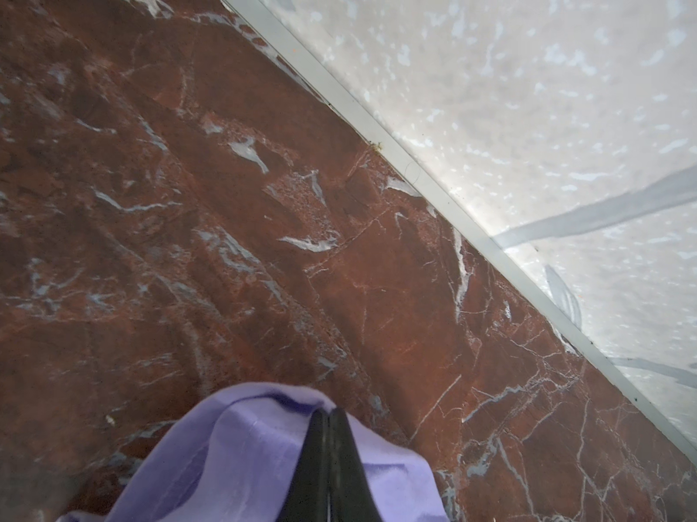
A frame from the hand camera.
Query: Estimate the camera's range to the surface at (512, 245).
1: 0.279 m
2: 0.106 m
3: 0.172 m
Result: 1
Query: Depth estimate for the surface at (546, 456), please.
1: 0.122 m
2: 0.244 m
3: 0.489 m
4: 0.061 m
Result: 2
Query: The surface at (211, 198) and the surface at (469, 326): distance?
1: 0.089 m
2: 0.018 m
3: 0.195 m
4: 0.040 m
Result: 3
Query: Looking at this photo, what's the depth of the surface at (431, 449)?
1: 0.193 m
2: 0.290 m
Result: 1
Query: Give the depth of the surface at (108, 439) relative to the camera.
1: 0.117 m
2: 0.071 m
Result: 1
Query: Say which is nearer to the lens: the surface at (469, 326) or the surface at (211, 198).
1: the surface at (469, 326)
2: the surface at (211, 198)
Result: 2
